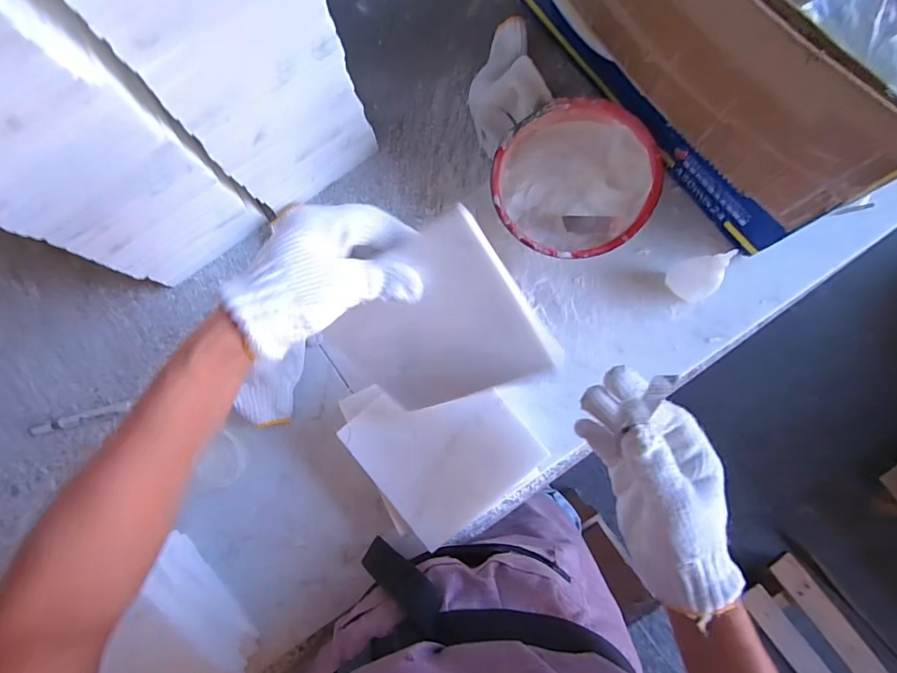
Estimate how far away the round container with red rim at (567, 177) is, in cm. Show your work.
Opposite edges: (490, 178), (664, 177)
Real span ≈ 19.0 cm
Span in pixels = √((664 − 490)² + (178 − 177)²) = 174 px
Focal length ≈ 450 px
Distance = focal length × real span / span in pixels = 450 × 19.0 / 174 = 49.1 cm
